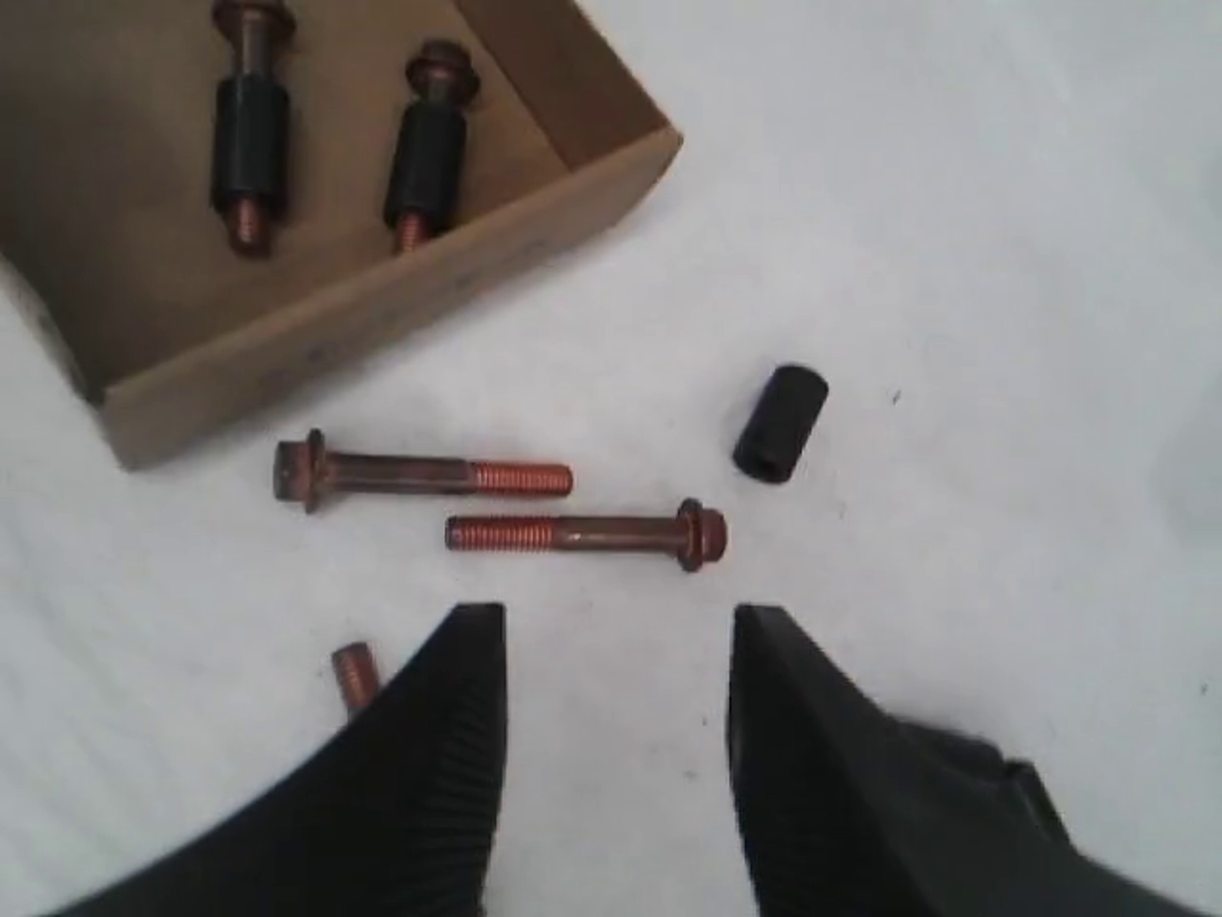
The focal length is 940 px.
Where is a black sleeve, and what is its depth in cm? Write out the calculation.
Location: (781, 423)
Endpoints: (755, 477), (805, 368)
Apparent span = sqrt((805 - 755)^2 + (477 - 368)^2) = 120 px
True span ≈ 3.6 cm
Depth = focal length * true span / apparent span = 940 * 3.6 / 120 = 28.2 cm
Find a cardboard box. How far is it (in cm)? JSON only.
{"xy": [384, 316], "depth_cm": 22.0}
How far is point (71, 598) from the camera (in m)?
0.21
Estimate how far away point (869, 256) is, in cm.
32.0
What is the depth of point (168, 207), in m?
0.23
